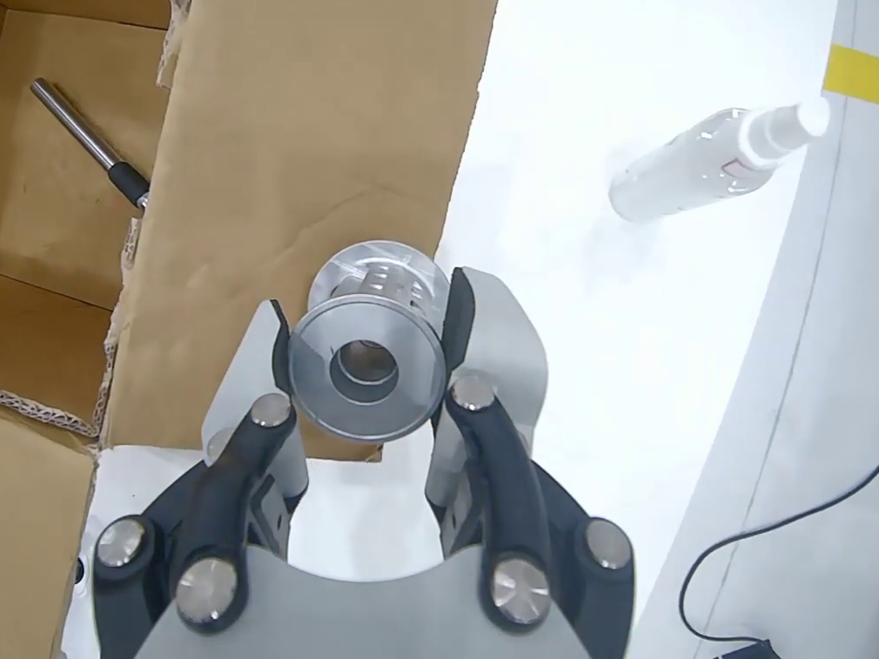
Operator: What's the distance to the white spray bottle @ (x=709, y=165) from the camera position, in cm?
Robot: About 17.7cm.
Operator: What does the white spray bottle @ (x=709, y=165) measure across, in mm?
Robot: About 37mm.
